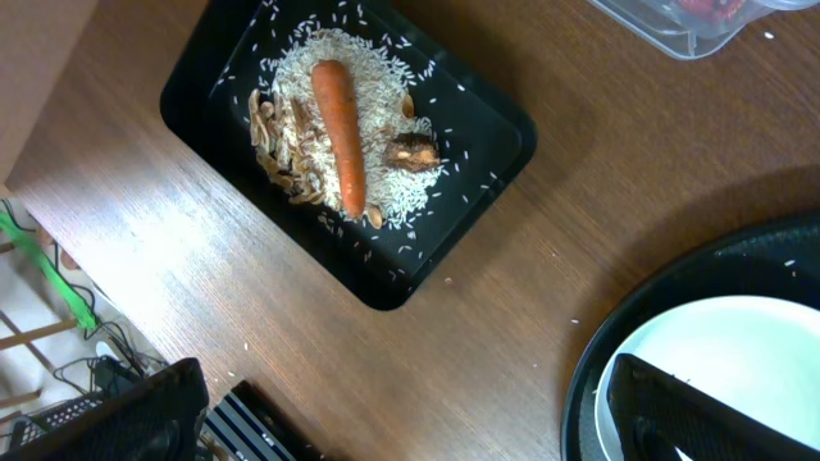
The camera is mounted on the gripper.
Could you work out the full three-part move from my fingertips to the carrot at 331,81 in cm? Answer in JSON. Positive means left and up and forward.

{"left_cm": 6.2, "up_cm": 3.6, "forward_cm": 26.6}

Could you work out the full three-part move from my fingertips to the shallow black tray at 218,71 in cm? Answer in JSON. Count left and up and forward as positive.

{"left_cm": 17.3, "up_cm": 3.9, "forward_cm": 32.4}

